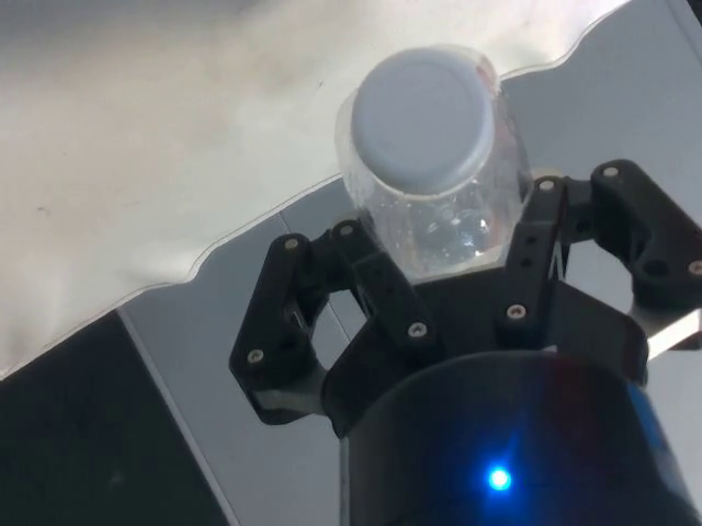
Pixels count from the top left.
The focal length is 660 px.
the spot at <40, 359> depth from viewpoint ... 111.9 cm
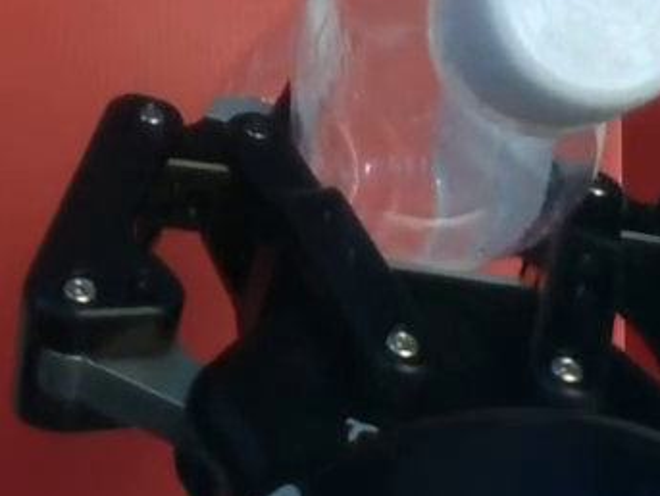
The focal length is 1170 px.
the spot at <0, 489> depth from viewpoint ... 38.5 cm
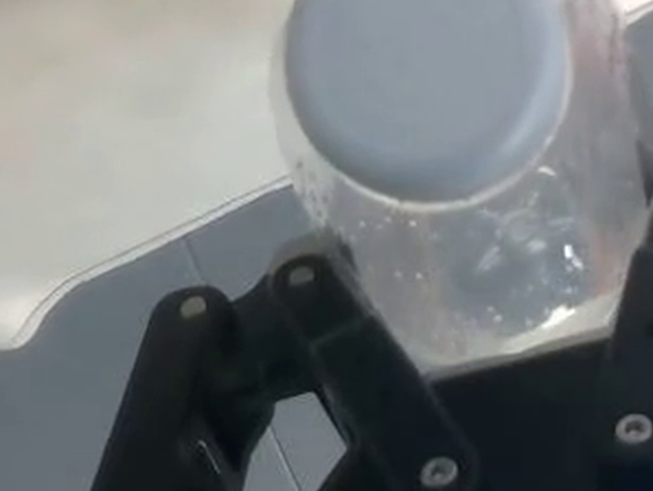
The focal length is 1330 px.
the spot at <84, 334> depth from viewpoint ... 130.4 cm
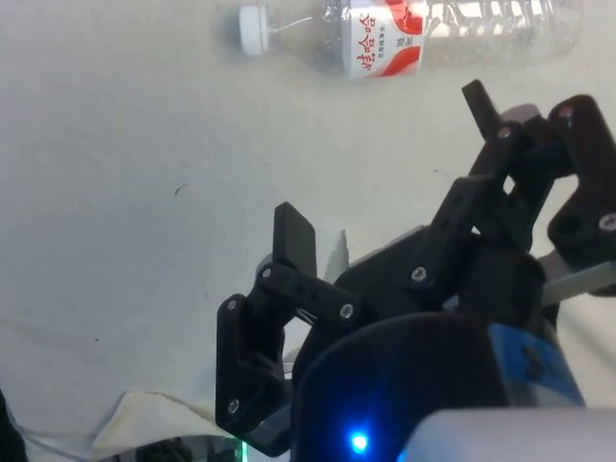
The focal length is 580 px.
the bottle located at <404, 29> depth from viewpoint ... 38.2 cm
